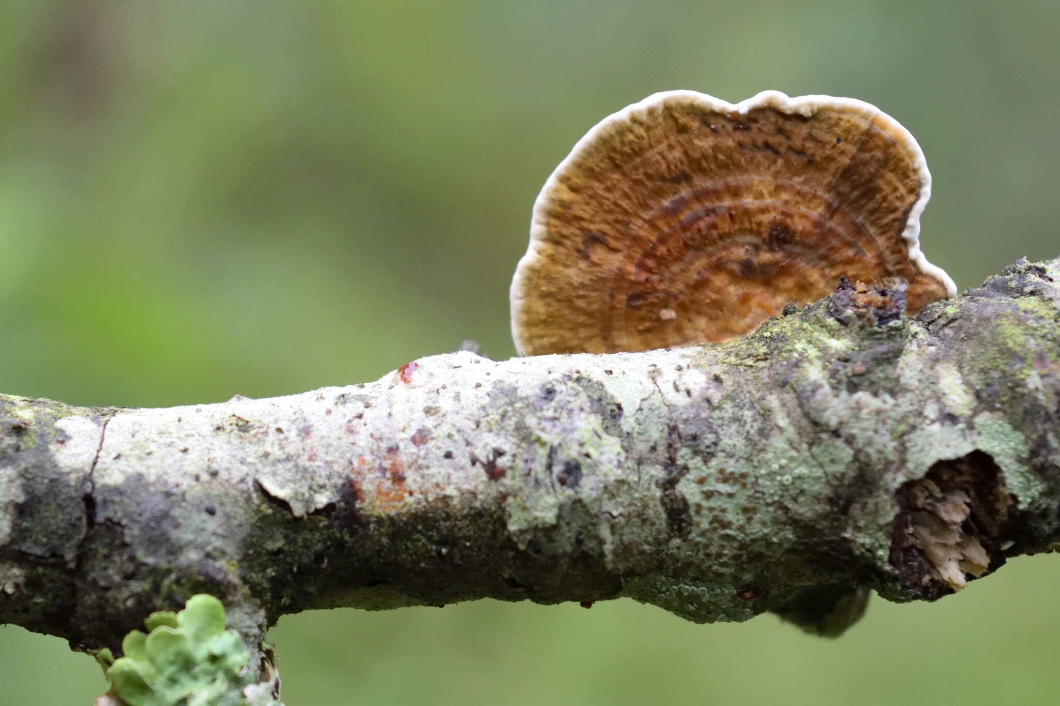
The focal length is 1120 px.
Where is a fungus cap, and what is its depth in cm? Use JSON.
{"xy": [718, 221], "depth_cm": 9.1}
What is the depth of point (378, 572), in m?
0.08
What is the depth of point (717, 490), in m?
0.07
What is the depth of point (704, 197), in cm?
9.0
